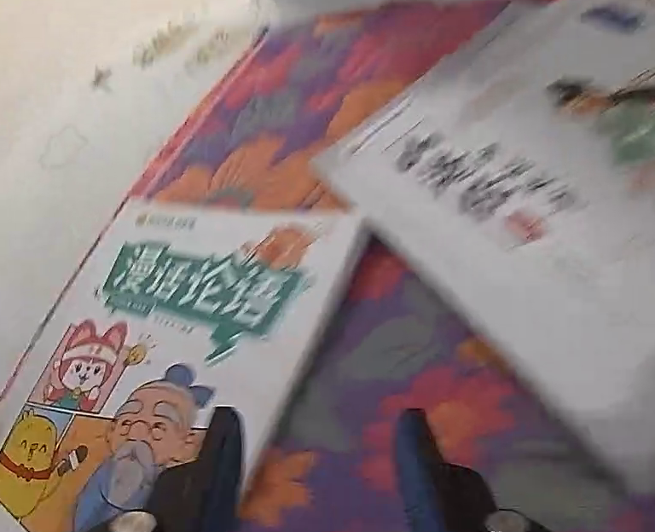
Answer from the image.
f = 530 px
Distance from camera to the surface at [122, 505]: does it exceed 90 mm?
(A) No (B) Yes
B
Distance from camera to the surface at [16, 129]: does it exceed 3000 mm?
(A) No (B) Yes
A
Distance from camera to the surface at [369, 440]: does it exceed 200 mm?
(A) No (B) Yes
A
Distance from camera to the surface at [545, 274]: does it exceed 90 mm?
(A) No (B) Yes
B
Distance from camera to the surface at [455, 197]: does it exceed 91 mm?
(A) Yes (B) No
A
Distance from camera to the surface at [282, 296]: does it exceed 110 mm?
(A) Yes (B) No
A
